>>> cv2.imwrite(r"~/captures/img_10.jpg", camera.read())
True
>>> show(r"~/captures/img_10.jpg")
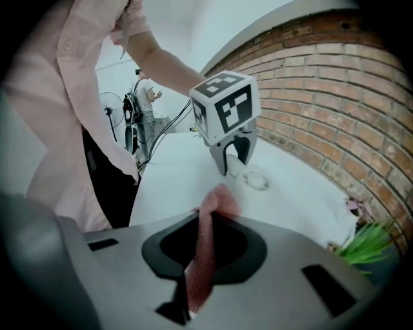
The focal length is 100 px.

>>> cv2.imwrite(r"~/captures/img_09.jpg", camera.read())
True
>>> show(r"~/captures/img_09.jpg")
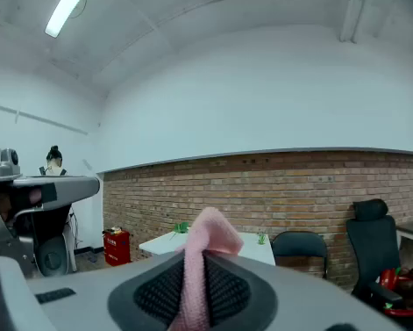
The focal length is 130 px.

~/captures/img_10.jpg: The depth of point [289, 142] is 38.4 centimeters.
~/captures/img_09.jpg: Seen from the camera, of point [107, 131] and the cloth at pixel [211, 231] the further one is point [107, 131].
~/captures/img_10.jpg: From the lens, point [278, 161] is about 32.8 centimeters away.
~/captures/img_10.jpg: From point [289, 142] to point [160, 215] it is 56.5 centimeters.
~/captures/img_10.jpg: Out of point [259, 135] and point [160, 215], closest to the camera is point [160, 215].
